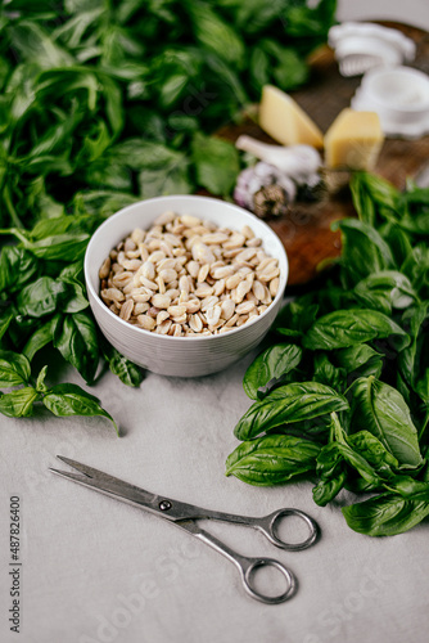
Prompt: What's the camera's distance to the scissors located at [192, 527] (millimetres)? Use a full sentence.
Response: The scissors located at [192, 527] sits 576 mm from the camera.

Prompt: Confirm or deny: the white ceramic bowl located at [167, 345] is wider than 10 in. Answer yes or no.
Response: no

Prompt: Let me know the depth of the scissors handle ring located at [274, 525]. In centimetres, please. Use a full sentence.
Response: From the viewpoint of this photo, the scissors handle ring located at [274, 525] is 58.4 cm away.

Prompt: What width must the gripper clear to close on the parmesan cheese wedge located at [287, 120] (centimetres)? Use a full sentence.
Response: The estimated width of the parmesan cheese wedge located at [287, 120] is 3.5 cm.

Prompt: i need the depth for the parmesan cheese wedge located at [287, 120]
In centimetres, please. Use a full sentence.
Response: The distance from the camera to the parmesan cheese wedge located at [287, 120] is 81.2 cm.

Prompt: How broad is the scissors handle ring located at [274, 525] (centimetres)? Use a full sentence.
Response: To grasp the scissors handle ring located at [274, 525], the gripper must open about 2.4 cm.

